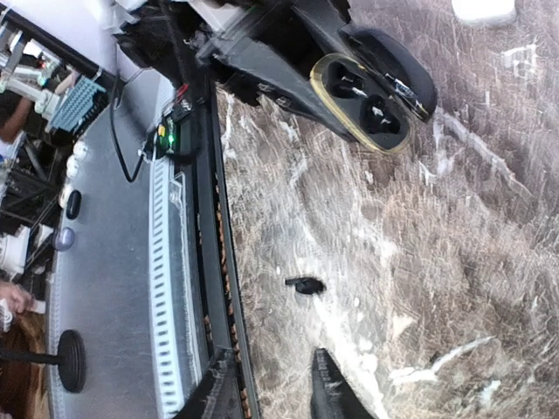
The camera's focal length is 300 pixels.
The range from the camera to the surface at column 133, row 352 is 12.0 inches.
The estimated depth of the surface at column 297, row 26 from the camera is 6.1 inches.
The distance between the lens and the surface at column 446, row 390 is 5.6 inches.
